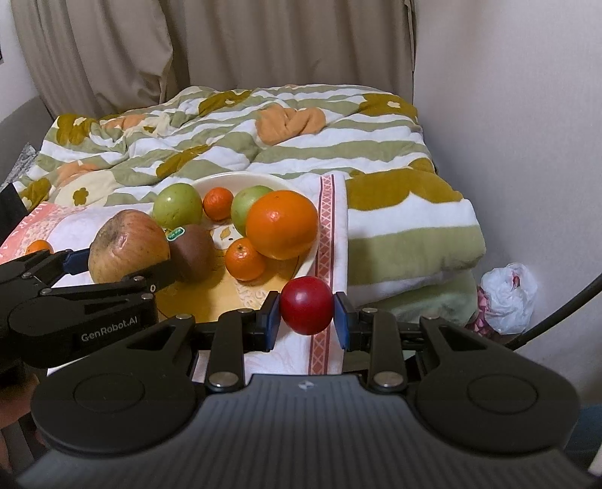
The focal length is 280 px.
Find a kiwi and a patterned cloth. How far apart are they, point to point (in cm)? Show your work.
Kiwi: at (192, 252), depth ≈ 23.1 cm
Patterned cloth: at (327, 225), depth ≈ 28.6 cm
Gap across the image ≈ 12.3 cm
Depth gap = 28.6 − 23.1 = 5.5 cm
Distance = √(gap across the image² + depth gap²) = √(12.3² + 5.5²) = 13.5 cm
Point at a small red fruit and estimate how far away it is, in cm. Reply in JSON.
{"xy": [307, 305], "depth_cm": 13.3}
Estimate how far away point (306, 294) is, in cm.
13.5
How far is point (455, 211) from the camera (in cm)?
40.7
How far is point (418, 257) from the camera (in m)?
0.403
